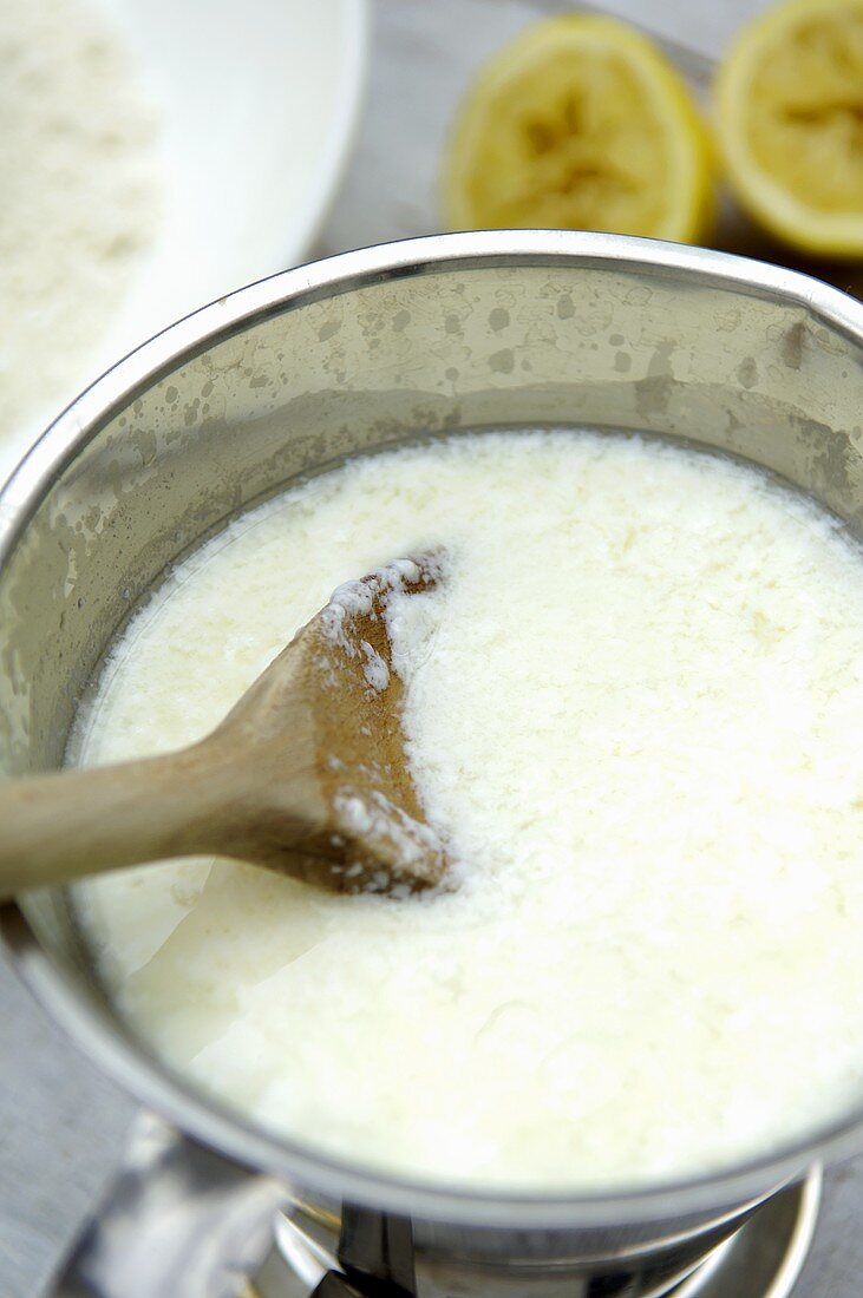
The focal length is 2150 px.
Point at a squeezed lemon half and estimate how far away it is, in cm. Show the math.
Pixel: (579, 139)
Endpoints: (455, 126), (711, 150)
Apparent size = sqrt((711 - 455)^2 + (150 - 126)^2) = 257 px
Physical size ≈ 6.0 cm
Distance from the camera = focal length * physical size / apparent size = 2150 * 6.0 / 257 = 50.2 cm
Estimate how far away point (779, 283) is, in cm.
36.9
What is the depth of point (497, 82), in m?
0.500
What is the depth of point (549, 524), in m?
0.395
